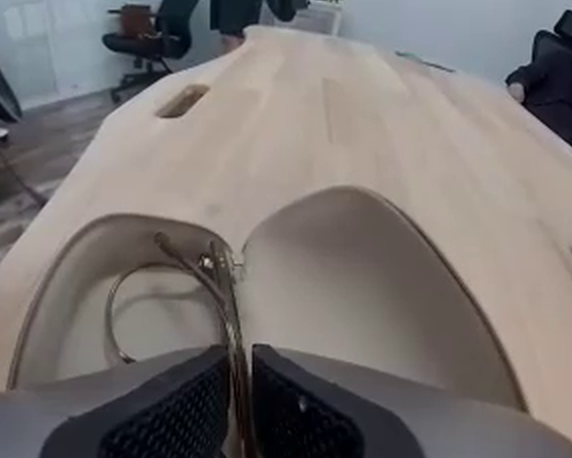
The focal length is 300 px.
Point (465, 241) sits 0.216 metres from the camera.
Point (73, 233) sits 0.159 metres from the camera.
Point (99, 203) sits 0.181 metres from the camera.
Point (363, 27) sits 2.407 metres from the camera.
